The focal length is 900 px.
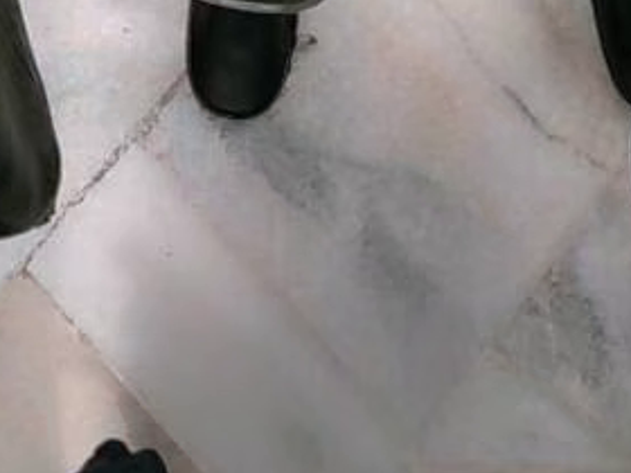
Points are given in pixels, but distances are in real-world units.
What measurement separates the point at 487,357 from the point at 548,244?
0.294 ft

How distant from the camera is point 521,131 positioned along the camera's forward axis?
0.610 meters

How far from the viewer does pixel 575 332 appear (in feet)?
2.044

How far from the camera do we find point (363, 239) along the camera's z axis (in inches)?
23.83

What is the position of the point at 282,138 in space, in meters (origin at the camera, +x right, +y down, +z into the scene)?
(-0.020, -0.065, 0.598)

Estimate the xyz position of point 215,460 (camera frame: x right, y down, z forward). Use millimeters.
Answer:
(-67, 153, 602)

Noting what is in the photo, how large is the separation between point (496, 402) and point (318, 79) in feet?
0.839

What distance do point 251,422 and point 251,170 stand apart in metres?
0.171

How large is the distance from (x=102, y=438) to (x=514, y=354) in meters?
0.290

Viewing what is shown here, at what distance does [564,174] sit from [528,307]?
0.315 ft

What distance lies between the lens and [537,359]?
622 millimetres

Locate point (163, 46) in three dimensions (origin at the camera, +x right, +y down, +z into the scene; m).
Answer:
(-0.098, -0.124, 0.590)

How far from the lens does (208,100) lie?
23.08 inches

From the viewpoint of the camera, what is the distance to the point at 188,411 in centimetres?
59.9

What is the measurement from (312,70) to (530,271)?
20.4 cm

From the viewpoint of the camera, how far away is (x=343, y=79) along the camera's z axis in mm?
600

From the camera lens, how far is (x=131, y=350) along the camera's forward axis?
1.953 ft

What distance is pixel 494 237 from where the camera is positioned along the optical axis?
2.013 ft
